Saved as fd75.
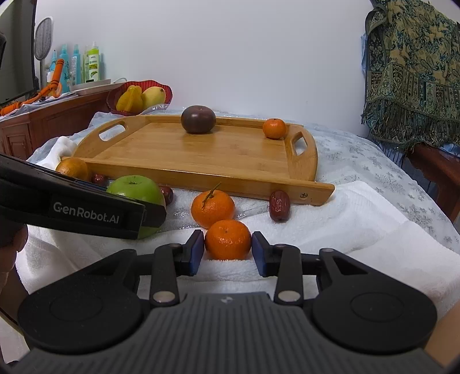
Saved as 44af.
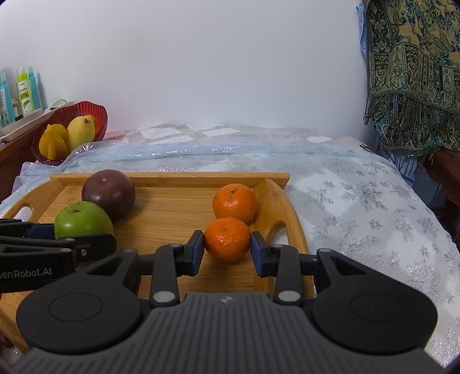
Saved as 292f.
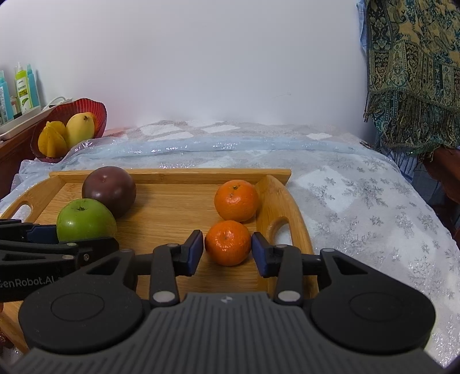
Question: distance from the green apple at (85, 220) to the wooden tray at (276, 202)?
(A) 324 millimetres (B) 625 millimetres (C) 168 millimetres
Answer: (C) 168 millimetres

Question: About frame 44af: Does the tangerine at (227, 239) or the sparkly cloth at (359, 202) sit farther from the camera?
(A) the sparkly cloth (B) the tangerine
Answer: (A) the sparkly cloth

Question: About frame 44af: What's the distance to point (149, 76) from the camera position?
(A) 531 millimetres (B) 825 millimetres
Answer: (A) 531 millimetres

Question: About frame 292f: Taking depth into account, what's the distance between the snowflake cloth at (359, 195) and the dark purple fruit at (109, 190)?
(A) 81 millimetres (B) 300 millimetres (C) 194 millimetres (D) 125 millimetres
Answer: (B) 300 millimetres

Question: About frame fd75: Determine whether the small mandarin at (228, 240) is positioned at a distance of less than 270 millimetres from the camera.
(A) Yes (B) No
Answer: (A) Yes

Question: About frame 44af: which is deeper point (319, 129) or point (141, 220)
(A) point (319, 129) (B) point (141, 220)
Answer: (A) point (319, 129)

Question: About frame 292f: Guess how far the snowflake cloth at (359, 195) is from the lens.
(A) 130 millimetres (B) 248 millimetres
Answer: (B) 248 millimetres

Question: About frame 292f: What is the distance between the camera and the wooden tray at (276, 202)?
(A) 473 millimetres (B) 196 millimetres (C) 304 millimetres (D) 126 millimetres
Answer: (B) 196 millimetres

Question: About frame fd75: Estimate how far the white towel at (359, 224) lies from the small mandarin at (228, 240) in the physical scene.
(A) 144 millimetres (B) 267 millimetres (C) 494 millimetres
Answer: (A) 144 millimetres

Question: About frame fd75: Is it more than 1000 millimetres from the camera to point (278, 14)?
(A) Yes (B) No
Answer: (B) No

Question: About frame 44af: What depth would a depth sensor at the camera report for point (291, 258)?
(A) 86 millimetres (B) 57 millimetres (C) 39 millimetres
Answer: (A) 86 millimetres

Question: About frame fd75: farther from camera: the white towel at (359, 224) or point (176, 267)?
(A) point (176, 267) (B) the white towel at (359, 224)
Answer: (B) the white towel at (359, 224)

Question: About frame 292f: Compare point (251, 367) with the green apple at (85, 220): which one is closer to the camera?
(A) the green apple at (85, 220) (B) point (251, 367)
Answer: (B) point (251, 367)

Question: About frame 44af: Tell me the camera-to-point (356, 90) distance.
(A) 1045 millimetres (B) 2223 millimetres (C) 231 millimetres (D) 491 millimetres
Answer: (D) 491 millimetres

